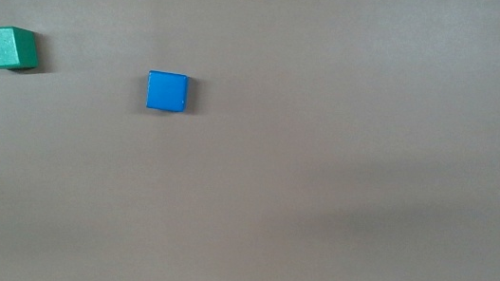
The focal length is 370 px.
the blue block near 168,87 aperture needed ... 5.2 cm
